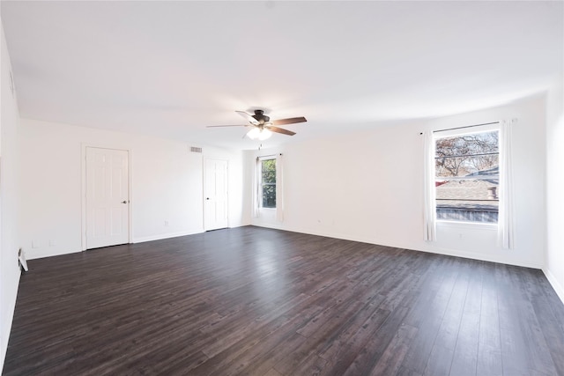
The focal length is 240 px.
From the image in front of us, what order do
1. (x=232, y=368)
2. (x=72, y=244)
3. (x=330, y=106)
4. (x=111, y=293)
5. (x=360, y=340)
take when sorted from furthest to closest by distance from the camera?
1. (x=72, y=244)
2. (x=330, y=106)
3. (x=111, y=293)
4. (x=360, y=340)
5. (x=232, y=368)

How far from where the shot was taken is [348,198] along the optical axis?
227 inches

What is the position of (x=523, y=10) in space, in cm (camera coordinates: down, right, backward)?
(-127, 172, -170)

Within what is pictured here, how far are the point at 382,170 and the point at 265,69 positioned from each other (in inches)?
145

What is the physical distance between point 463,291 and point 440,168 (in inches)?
96.3

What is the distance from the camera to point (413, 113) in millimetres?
4105

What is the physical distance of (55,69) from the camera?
2471 millimetres

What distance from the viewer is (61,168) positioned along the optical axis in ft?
15.1

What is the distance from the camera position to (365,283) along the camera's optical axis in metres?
3.17

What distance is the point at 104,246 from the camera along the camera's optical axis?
5.15 m

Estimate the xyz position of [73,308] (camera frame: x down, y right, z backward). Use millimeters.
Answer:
(1299, -2243, -2559)

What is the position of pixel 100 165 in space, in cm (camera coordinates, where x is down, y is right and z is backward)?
(-47, -390, -509)

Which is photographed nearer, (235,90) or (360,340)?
(360,340)

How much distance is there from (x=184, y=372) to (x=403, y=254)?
13.5 feet

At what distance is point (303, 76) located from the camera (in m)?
2.65

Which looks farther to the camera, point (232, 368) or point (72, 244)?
point (72, 244)

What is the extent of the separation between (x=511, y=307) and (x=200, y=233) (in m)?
6.27

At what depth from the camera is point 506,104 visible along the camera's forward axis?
373cm

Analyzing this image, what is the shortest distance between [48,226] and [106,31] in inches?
173

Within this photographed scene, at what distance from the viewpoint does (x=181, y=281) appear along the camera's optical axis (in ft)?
10.8

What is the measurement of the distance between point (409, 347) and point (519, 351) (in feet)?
2.75

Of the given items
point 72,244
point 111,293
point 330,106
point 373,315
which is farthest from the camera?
point 72,244

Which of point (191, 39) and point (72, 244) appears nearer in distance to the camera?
point (191, 39)
